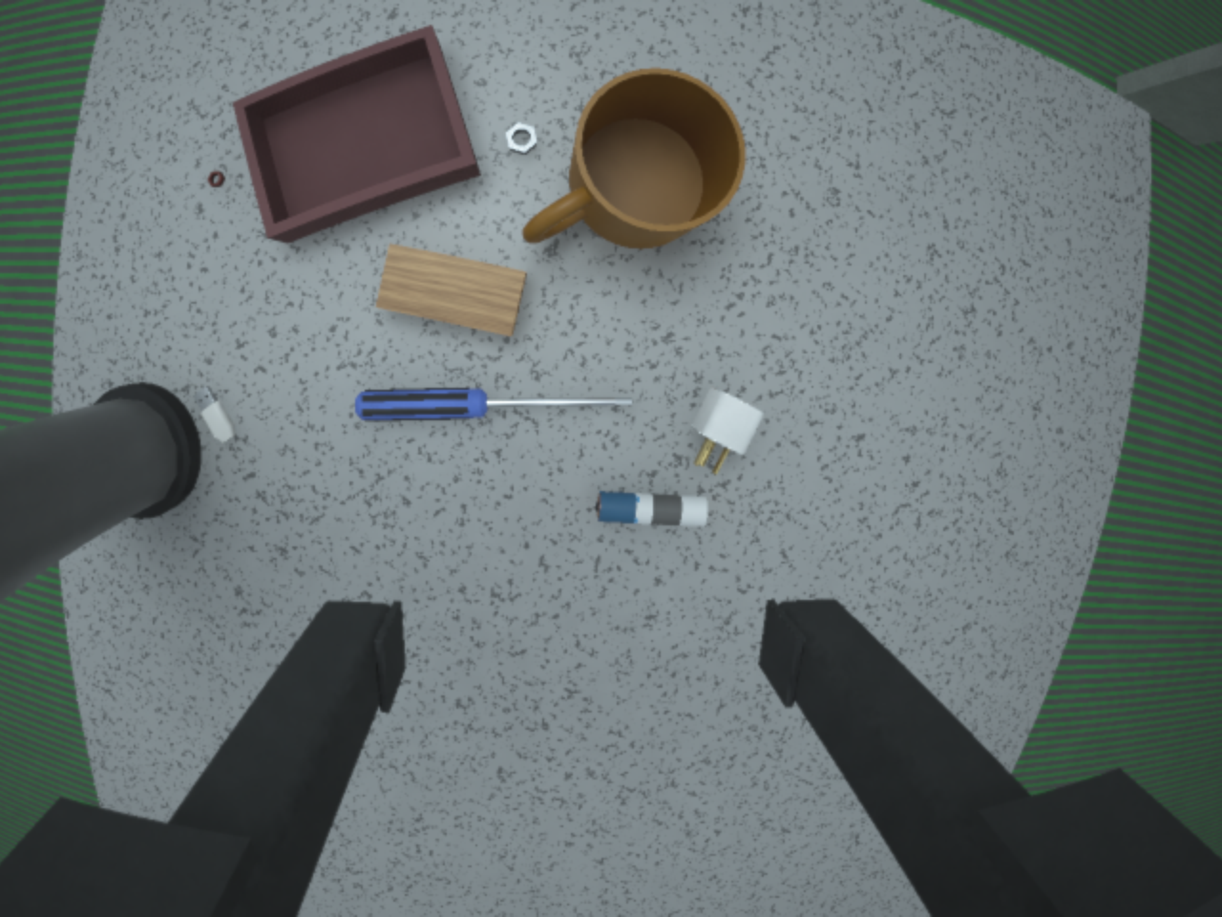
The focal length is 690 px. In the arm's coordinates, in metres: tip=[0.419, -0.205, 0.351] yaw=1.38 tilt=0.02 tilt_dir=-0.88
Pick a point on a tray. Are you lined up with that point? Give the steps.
Tray: pixel (354, 136)
Spot straight below the gripper: (557, 418)
Gap right in the image: about -0.121 m
Gap up in the image: about 0.172 m
Image right, in the arm's axes = (cos(yaw), sin(yaw)) = (cos(1.38), sin(1.38)) = (0.190, 0.982)
Image up, in the arm's axes = (-sin(yaw), cos(yaw)) = (-0.982, 0.190)
Move = gap right * image right + gap up * image up = -0.121 * (0.190, 0.982) + 0.172 * (-0.982, 0.190) = (-0.192, -0.086) m
Target = tip + move = (0.419, -0.205) + (-0.192, -0.086) = (0.227, -0.291) m
Distance to move = sqrt((-0.192)^2 + (-0.086)^2) = 0.210 m
Lined up (within 0.02 m)? 0.210 >= 0.02, so no
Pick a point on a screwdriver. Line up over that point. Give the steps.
Screwdriver: pixel (451, 404)
Spot straight below the gripper: (557, 418)
Gap right in the image: about -0.060 m
Gap up in the image: about 0.011 m
Image right, in the arm's axes = (cos(yaw), sin(yaw)) = (cos(1.38), sin(1.38)) = (0.190, 0.982)
Image up, in the arm's axes = (-sin(yaw), cos(yaw)) = (-0.982, 0.190)
Move = gap right * image right + gap up * image up = -0.060 * (0.190, 0.982) + 0.011 * (-0.982, 0.190) = (-0.022, -0.057) m
Target = tip + move = (0.419, -0.205) + (-0.022, -0.057) = (0.397, -0.262) m
Distance to move = sqrt((-0.022)^2 + (-0.057)^2) = 0.061 m
Lined up before moving (within 0.02 m)? 0.061 >= 0.02, so no
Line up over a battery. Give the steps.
Battery: pixel (652, 509)
Spot straight below the gripper: (557, 418)
Gap right in the image: about 0.056 m
Gap up in the image: about -0.050 m
Image right, in the arm's axes = (cos(yaw), sin(yaw)) = (cos(1.38), sin(1.38)) = (0.190, 0.982)
Image up, in the arm's axes = (-sin(yaw), cos(yaw)) = (-0.982, 0.190)
Move = gap right * image right + gap up * image up = 0.056 * (0.190, 0.982) + (-0.050) * (-0.982, 0.190) = (0.060, 0.045) m
Target = tip + move = (0.419, -0.205) + (0.060, 0.045) = (0.479, -0.160) m
Distance to move = sqrt(0.060^2 + 0.045^2) = 0.075 m
Lined up before moving (within 0.02 m)? 0.075 >= 0.02, so no
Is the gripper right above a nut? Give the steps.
Nut: pixel (516, 130)
Spot straight below the gripper: (557, 418)
Gap right in the image: about -0.024 m
Gap up in the image: about 0.171 m
Image right, in the arm's axes = (cos(yaw), sin(yaw)) = (cos(1.38), sin(1.38)) = (0.190, 0.982)
Image up, in the arm's axes = (-sin(yaw), cos(yaw)) = (-0.982, 0.190)
Move = gap right * image right + gap up * image up = -0.024 * (0.190, 0.982) + 0.171 * (-0.982, 0.190) = (-0.172, 0.009) m
Target = tip + move = (0.419, -0.205) + (-0.172, 0.009) = (0.247, -0.196) m
Distance to move = sqrt((-0.172)^2 + 0.009^2) = 0.172 m
Lined up (within 0.02 m)? 0.172 >= 0.02, so no
